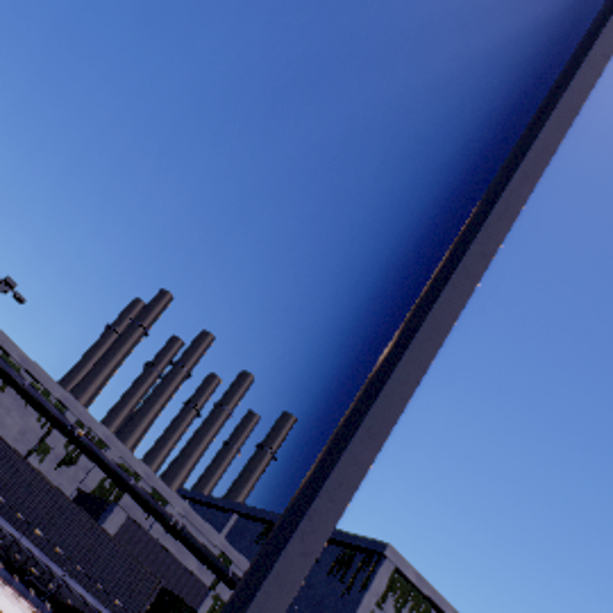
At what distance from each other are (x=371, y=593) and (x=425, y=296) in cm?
4838

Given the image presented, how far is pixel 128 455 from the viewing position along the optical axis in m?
50.4

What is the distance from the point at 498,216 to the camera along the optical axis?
15.0 feet

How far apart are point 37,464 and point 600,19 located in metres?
47.9

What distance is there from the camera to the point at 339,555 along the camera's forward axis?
2122 inches

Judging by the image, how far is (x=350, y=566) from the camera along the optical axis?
52386 millimetres

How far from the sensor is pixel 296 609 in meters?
52.8

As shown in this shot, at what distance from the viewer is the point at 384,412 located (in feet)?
12.8

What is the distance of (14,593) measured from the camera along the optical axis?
25591 mm

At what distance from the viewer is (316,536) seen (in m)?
3.59

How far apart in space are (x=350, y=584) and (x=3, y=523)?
91.1ft

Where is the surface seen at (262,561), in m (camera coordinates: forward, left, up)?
(3.51, 0.24, -1.17)

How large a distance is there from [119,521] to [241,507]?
23797mm

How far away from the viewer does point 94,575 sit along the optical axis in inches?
1249

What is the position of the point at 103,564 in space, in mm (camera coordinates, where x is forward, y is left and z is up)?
(32003, 9163, -11273)

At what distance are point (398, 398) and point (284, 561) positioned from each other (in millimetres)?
1023

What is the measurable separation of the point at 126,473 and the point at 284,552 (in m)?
49.1

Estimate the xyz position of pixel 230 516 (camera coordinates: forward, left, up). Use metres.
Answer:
(66.31, 7.36, -18.45)
